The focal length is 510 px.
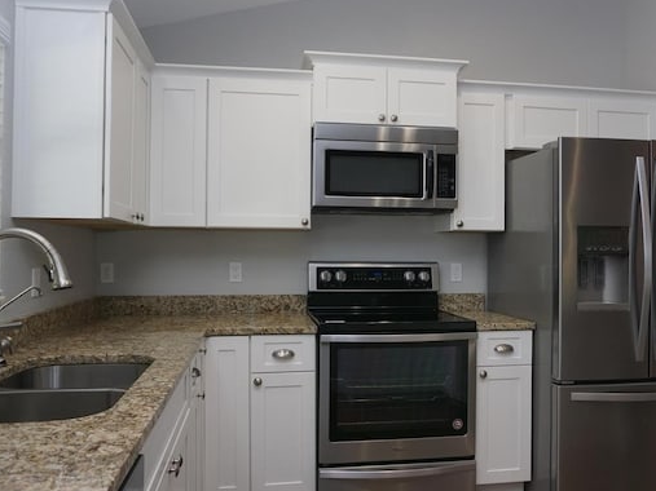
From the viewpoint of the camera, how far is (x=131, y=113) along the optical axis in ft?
7.11

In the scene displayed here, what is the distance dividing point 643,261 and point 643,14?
5.73 ft

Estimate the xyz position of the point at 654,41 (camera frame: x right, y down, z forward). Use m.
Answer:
(1.91, -1.19, 2.95)

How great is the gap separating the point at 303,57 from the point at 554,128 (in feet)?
4.55

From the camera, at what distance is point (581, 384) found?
2.25m

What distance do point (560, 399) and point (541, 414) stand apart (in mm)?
166

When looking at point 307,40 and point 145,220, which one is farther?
point 307,40

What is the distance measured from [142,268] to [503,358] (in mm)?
1913

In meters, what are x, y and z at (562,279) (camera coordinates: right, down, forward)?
(1.02, 0.15, 2.21)

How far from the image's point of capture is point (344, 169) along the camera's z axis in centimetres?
248

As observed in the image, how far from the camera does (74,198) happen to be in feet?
6.16

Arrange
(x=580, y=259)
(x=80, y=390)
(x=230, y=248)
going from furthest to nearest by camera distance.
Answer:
(x=230, y=248), (x=580, y=259), (x=80, y=390)

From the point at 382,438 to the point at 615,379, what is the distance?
1071 mm

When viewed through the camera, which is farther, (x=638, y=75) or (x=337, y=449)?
(x=638, y=75)

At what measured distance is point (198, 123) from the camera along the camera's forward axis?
2488 millimetres

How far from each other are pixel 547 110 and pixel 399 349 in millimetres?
1511

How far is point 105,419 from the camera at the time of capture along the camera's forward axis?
1074mm

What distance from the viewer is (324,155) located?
245cm

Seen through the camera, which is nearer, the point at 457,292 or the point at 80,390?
the point at 80,390

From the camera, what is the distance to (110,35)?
1.89 m

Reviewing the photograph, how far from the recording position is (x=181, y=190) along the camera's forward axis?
248 centimetres

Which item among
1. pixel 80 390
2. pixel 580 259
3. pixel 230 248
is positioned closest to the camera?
pixel 80 390

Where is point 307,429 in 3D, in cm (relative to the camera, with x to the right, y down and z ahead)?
(-9, 83, 230)
